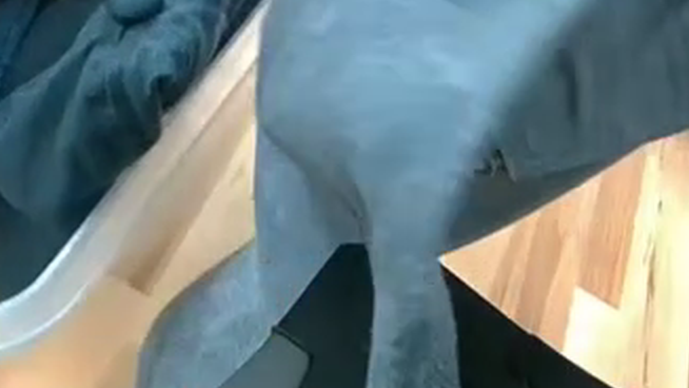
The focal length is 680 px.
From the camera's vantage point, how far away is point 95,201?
189 mm

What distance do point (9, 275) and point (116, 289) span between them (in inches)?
4.68

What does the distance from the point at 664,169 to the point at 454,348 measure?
484mm

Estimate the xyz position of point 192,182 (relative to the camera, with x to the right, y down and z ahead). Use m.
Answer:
(-0.081, -0.006, 0.361)

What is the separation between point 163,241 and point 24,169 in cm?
15.7

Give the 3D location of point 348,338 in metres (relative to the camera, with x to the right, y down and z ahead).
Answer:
(0.000, 0.015, 0.074)

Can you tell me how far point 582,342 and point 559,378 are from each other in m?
0.37

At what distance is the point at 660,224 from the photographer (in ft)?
1.57

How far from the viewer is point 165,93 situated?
0.17 metres

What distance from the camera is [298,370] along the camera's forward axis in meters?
0.07

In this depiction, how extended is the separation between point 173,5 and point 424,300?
0.13 meters

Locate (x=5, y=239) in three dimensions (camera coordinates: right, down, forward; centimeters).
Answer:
(-10.4, 1.4, 20.6)

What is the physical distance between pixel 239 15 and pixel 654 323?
35.5cm

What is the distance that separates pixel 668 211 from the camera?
1.593 feet

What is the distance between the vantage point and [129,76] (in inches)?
6.44

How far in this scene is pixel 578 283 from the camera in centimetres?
43.1

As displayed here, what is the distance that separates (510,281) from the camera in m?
0.41

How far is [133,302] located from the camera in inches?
12.82
